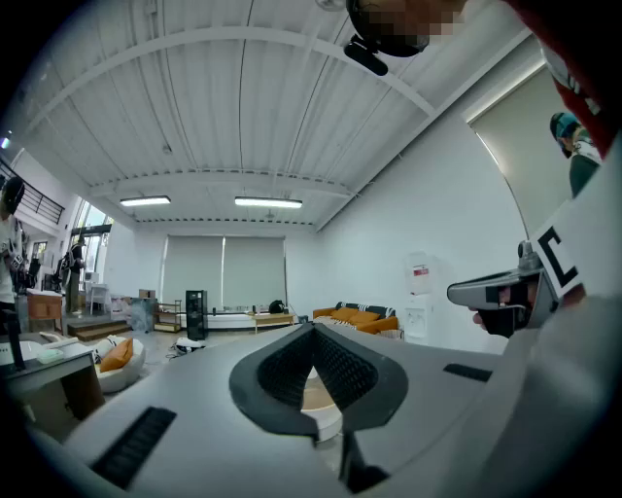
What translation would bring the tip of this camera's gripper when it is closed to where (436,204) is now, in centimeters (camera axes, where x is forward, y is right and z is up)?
(121.2, 138.1, 55.4)

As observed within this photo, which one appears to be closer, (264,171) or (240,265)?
(264,171)

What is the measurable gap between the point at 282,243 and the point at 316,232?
107.0cm

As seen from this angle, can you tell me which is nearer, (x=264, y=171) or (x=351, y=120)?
(x=351, y=120)

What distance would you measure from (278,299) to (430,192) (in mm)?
3904

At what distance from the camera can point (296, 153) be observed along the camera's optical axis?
1840 millimetres

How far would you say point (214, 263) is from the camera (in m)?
3.396

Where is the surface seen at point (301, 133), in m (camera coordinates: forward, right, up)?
(1.538, -0.140, 1.432)

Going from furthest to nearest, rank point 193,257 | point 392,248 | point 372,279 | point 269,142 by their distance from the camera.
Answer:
1. point 193,257
2. point 372,279
3. point 392,248
4. point 269,142

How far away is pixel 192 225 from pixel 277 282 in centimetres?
278.3

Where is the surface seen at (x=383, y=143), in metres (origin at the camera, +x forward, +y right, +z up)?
(1.683, 0.988, 1.490)

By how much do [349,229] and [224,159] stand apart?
8.308ft

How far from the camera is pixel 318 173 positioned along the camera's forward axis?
2288 millimetres

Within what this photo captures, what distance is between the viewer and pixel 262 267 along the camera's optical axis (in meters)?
3.824

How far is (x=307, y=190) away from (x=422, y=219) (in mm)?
1792

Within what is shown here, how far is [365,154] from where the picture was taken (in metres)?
1.894

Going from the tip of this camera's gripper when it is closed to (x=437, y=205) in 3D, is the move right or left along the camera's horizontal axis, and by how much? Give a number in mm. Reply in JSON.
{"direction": "right", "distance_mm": 1382}

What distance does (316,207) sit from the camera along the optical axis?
3.386m

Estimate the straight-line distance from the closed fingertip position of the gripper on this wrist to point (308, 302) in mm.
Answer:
4025

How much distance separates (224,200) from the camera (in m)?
2.682

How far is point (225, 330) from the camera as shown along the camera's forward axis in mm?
2964

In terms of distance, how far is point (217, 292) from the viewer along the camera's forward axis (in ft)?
10.762

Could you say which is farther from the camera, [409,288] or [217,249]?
[217,249]

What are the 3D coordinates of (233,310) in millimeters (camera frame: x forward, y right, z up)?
(3334, -2034, -1580)

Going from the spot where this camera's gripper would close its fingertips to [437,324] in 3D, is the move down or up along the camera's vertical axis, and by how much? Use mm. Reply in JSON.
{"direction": "down", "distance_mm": 761}

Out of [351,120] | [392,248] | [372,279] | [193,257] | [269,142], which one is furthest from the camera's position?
[193,257]

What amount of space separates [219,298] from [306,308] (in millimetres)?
2318
